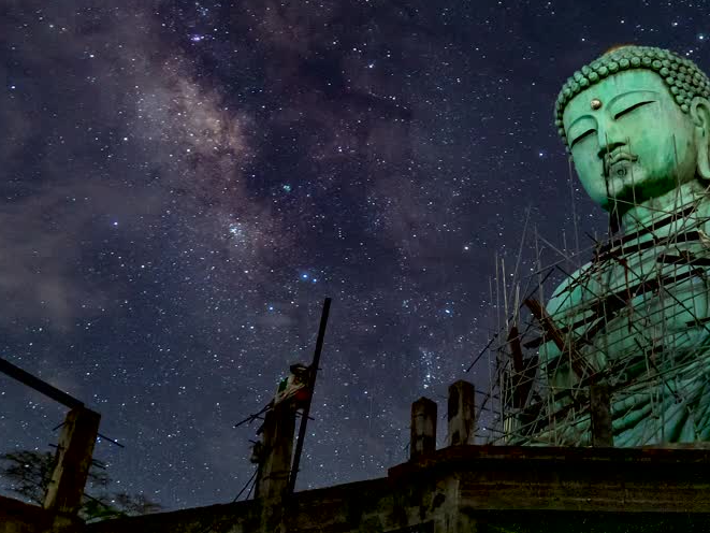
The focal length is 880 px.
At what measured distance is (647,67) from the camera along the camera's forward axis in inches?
797

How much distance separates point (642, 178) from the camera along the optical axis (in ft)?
62.5

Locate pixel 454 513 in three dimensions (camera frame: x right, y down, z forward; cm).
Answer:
(99, 240, 861)

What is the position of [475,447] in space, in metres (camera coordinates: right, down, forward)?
(1.20, 1.79, 8.70)

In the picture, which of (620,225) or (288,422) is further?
(620,225)

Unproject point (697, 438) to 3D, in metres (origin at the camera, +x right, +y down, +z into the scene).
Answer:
(5.46, 2.76, 13.56)

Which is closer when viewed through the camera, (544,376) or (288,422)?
(288,422)

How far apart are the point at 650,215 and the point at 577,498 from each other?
11.5 meters

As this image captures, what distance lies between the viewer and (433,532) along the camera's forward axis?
880 centimetres

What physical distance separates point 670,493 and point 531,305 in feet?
29.7

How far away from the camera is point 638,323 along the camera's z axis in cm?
1635

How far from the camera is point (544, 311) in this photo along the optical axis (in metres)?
17.4

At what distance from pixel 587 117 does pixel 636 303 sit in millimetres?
5483

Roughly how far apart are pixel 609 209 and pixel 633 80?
314cm

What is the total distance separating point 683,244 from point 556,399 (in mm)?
3968

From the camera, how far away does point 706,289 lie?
1565cm

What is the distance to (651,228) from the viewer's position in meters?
17.8

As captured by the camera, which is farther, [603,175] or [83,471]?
[603,175]

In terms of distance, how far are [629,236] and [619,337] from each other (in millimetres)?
2829

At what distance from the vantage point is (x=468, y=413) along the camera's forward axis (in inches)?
369

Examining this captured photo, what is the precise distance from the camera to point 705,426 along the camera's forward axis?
13527mm

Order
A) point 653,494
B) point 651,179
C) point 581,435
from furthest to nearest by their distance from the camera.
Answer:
point 651,179
point 581,435
point 653,494

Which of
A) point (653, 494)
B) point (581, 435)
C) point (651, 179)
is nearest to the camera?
point (653, 494)
